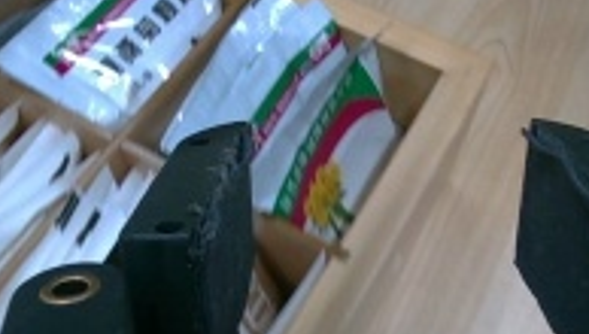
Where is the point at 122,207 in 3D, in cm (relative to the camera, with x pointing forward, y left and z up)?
(17.6, 4.5, -1.1)

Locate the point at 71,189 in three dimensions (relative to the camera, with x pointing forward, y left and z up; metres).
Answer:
(0.176, 0.058, -0.006)

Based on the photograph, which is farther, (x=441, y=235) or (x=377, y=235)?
(x=441, y=235)

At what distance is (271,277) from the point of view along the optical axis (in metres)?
0.19

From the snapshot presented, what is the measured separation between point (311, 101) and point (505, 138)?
112mm

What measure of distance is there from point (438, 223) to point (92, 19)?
0.14 m

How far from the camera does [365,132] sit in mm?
200

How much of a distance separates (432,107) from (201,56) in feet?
0.23

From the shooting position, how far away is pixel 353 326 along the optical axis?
230 mm

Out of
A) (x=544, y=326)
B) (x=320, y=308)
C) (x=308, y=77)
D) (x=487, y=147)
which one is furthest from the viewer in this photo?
(x=487, y=147)

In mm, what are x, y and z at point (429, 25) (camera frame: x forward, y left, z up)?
(304, -63, 65)

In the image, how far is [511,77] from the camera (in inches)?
11.34

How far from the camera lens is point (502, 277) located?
0.789ft

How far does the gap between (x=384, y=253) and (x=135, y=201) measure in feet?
0.22

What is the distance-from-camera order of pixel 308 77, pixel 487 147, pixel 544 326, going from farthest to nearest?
pixel 487 147
pixel 544 326
pixel 308 77

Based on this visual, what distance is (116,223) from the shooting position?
0.17 metres

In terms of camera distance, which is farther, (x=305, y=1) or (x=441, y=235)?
(x=441, y=235)

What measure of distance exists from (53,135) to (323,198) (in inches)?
3.12

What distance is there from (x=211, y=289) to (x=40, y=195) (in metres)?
0.11

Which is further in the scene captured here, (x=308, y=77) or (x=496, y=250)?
(x=496, y=250)

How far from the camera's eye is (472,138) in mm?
272

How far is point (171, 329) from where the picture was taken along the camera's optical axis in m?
0.08

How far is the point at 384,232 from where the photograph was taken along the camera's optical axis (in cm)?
17.1
